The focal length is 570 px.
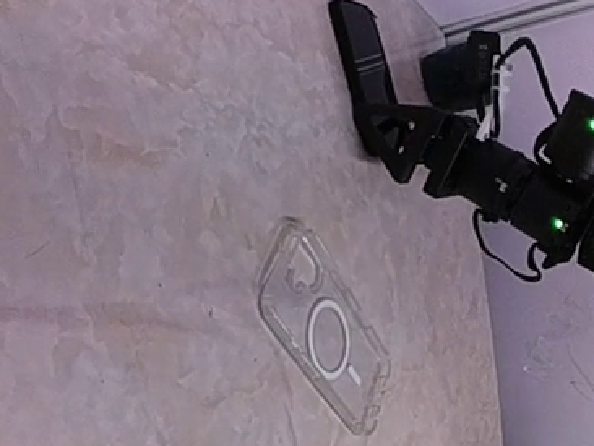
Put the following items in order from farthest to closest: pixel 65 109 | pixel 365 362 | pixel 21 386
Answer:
1. pixel 365 362
2. pixel 65 109
3. pixel 21 386

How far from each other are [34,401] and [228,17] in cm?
26.3

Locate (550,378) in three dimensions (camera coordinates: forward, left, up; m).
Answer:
(0.757, -0.368, -0.226)

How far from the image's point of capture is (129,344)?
0.813 feet

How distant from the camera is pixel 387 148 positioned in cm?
46.8

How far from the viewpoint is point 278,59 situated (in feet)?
1.324

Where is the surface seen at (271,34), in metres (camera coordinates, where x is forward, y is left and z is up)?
(0.402, 0.019, 0.137)

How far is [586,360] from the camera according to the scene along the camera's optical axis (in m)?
0.731

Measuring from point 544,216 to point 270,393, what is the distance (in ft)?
0.831

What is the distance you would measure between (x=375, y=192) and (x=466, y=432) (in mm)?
301

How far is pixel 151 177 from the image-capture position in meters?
0.280

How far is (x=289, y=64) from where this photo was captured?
0.416 meters

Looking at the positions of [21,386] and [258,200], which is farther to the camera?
[258,200]

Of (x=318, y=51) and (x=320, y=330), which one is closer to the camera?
(x=320, y=330)

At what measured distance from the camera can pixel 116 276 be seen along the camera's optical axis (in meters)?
0.250

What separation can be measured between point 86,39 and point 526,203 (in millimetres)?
340

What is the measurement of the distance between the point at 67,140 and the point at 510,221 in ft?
1.137

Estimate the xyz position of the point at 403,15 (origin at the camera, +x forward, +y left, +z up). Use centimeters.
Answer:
(67.4, -12.9, 25.9)

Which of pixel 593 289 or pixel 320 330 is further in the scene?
pixel 593 289

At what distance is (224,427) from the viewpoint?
287 mm

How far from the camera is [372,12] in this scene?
548 millimetres

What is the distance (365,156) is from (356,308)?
0.465 ft

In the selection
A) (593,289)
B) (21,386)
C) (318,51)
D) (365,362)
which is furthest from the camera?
(593,289)
